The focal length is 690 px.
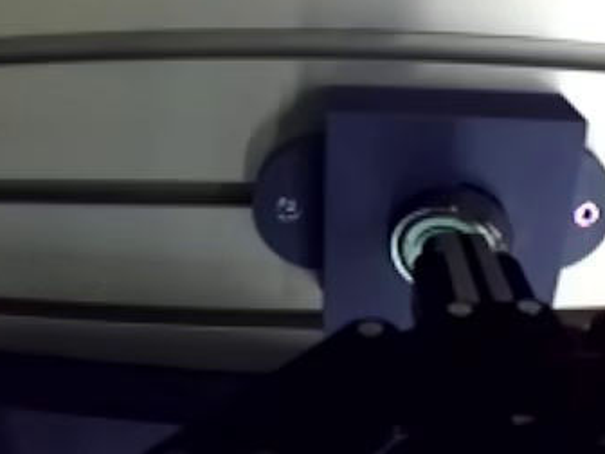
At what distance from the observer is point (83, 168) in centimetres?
22.1

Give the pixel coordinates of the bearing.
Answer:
(436,224)

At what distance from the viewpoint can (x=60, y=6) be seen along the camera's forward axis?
0.194m

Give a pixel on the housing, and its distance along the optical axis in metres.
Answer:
(382,145), 0.189 metres

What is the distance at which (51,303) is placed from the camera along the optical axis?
255 millimetres

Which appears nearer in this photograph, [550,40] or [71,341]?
[550,40]

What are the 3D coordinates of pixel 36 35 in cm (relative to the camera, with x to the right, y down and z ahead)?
(-8.4, -5.9, 19.9)

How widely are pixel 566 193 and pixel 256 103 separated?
0.097m

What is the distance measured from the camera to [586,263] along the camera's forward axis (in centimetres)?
23.3

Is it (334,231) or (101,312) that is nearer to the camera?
(334,231)

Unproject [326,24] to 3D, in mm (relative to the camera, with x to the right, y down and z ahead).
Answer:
(7, -59, 196)

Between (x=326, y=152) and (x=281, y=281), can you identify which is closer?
(x=326, y=152)

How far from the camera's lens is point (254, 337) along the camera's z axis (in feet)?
0.830

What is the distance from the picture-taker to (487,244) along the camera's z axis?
16.6 cm

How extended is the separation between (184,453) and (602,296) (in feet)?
0.626

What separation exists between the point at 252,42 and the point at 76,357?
0.143m

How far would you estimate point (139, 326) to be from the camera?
253 millimetres

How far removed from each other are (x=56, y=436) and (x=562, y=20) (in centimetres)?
25.5

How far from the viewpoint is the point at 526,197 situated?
0.639 feet
